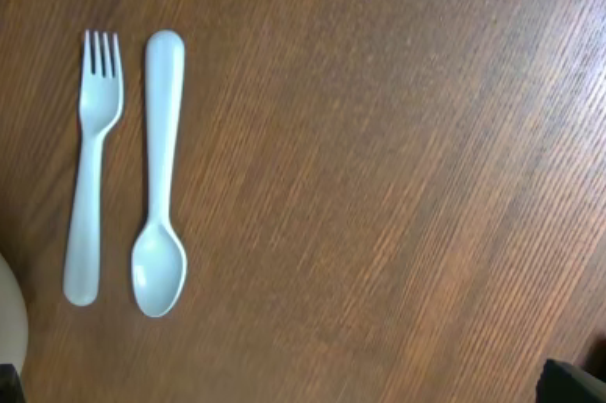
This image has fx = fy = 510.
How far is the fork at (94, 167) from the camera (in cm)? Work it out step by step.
Actual size ≈ 16.2 cm
Endpoints: (83, 305), (106, 33)
Size in pixels = sqrt((106 - 83)^2 + (305 - 33)^2) = 273 px
Depth = focal length * actual size / size in pixels = 510 * 16.2 / 273 = 30.3 cm
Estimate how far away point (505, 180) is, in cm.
27.1
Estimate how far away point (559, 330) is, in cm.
28.0
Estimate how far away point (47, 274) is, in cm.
31.6
